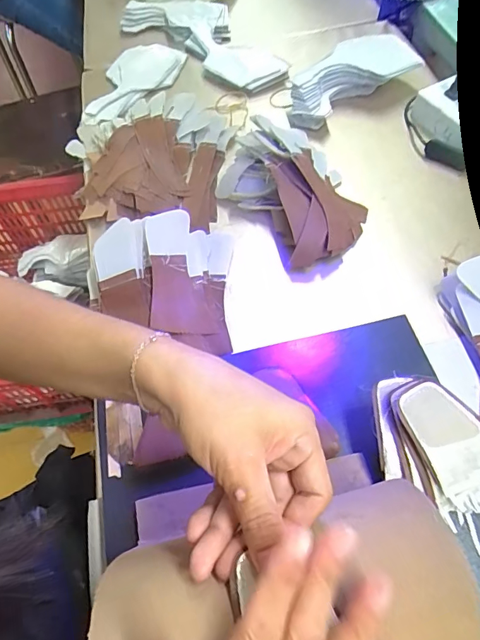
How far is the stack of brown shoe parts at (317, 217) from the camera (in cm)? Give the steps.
Edges: (306, 149), (331, 258)
True size: about 12.9 cm
Size in the image = sqrt((331 - 306)^2 + (258 - 149)^2) = 112 px
Focal length: about 430 px
Depth = focal length * true size / size in the image = 430 * 12.9 / 112 = 49.5 cm
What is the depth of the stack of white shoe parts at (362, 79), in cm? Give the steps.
Edges: (287, 117), (407, 43)
True size: about 20.4 cm
Size in the image = sqrt((407 - 287)^2 + (117 - 43)^2) = 141 px
Depth = focal length * true size / size in the image = 430 * 20.4 / 141 = 62.2 cm
